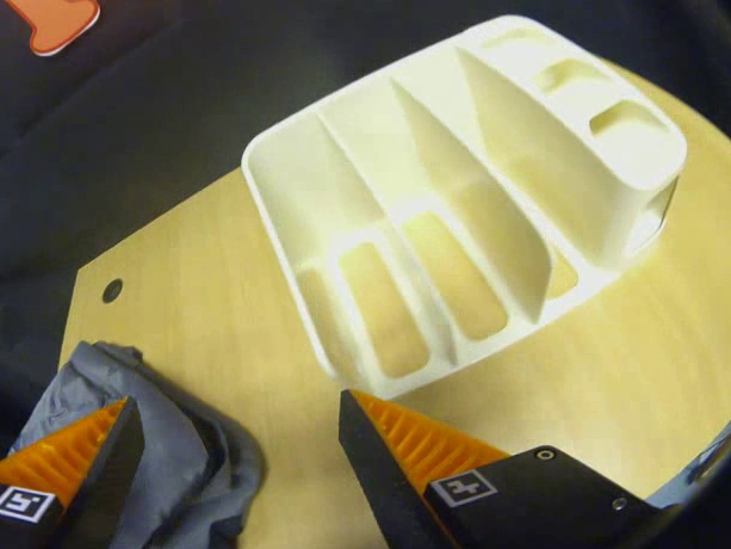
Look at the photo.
<question>Now determine: the spot at pixel (403,346) or the spot at pixel (196,136), which is farther from the camera?</question>
<answer>the spot at pixel (196,136)</answer>
<question>Of the two, the spot at pixel (237,185) and the spot at pixel (349,440), which is closest to the camera?</question>
<answer>the spot at pixel (349,440)</answer>
<question>depth of the spot at pixel (237,92)
In millimeters, please. Roughly is fine. Don't use digits.</question>
<answer>four hundred ninety-five millimetres</answer>
<question>Give me the range from the camera to the spot at pixel (354,345). In millimeters, please. Roughly is fine. Don't use digits.</question>
<answer>three hundred seventy-nine millimetres</answer>
<question>What's the camera's distance to the spot at pixel (230,6), in millimeters? Roughly is fine. Don't use digits.</question>
<answer>three hundred seventy millimetres</answer>
